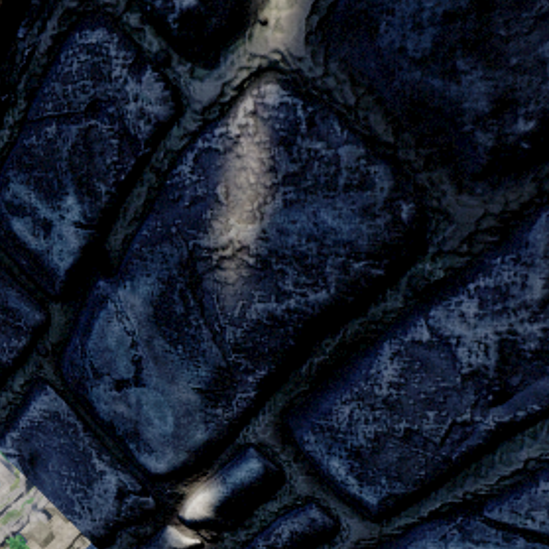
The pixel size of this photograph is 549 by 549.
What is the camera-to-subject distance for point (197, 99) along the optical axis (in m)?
1.52

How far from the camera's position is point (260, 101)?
58.0 inches

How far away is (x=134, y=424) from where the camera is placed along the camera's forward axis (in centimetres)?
199

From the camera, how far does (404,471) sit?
170 centimetres

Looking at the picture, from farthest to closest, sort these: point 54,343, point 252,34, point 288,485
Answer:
point 54,343
point 288,485
point 252,34

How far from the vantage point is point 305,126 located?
1460 millimetres

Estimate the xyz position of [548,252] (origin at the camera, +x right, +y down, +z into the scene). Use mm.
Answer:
(572, -45, 1384)

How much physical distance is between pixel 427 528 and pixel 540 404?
0.49 m

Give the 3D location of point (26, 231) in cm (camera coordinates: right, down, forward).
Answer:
(-76, -13, 186)

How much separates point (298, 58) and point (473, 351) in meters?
0.79

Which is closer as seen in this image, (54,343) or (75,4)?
(75,4)

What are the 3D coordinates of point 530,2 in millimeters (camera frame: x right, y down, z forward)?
(478, -513, 1240)

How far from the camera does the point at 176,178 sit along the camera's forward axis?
63.8 inches

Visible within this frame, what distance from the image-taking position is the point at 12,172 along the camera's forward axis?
5.90 ft

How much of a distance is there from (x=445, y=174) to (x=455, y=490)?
2.73 feet

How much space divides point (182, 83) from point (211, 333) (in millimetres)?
675

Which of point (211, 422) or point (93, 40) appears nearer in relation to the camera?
point (93, 40)

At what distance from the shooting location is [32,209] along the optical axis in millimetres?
1823

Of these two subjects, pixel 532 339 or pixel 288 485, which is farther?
pixel 288 485

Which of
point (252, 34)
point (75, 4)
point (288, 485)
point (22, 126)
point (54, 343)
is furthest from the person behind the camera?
point (54, 343)

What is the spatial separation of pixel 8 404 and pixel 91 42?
4.30 ft

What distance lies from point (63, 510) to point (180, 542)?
0.51m

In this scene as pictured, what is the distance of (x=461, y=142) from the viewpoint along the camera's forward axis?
1.36 meters
